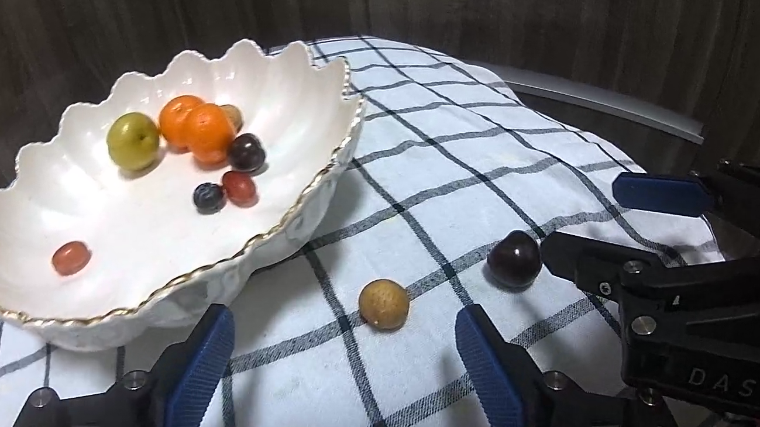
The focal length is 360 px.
(1) Need to know the nearer one: the small tan fruit @ <382, 300> or the white scalloped bowl @ <165, 261>.
Solution: small tan fruit
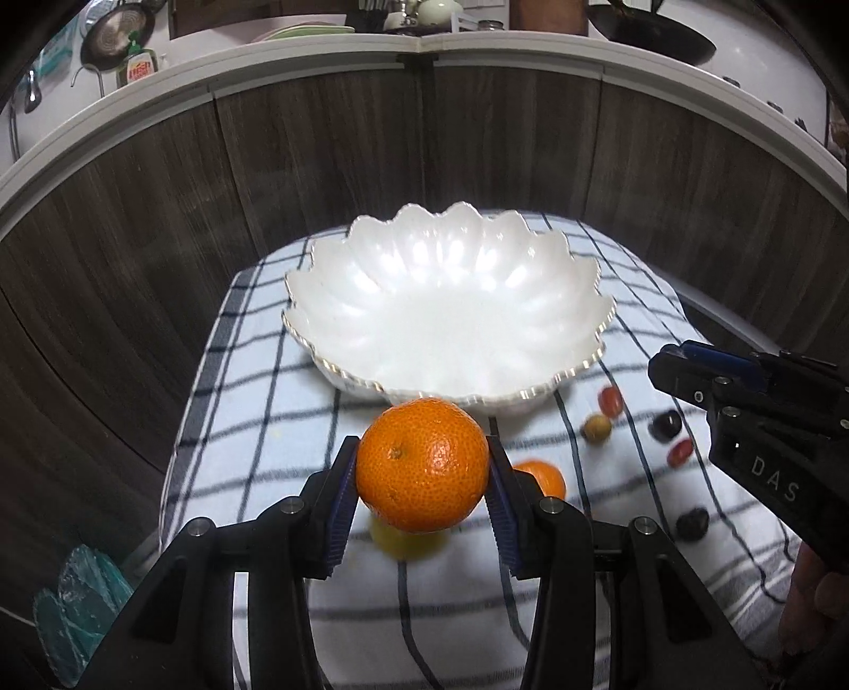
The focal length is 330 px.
(2) Need to know the nearer one: the large orange @ <423, 458> or the white scalloped bowl @ <476, 312>.
Solution: large orange
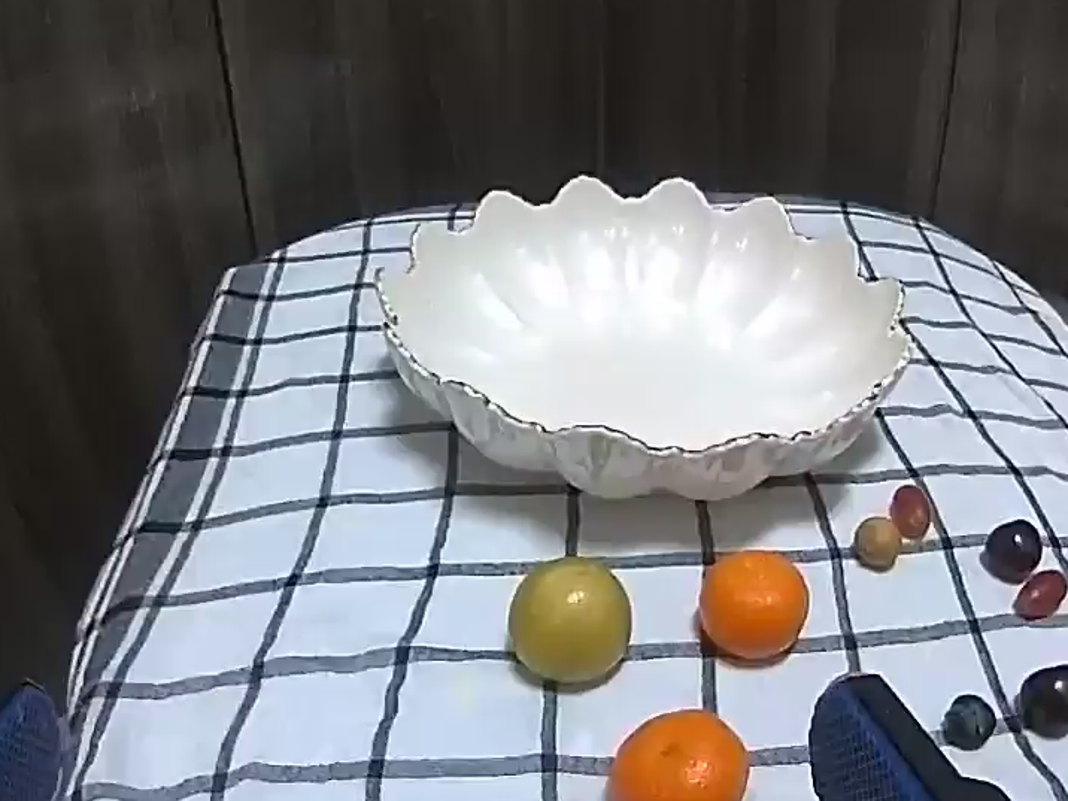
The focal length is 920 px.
(3) Need to know the nearer one: the white scalloped bowl @ <680, 345> or the yellow-green fruit @ <573, 621>.
Solution: yellow-green fruit
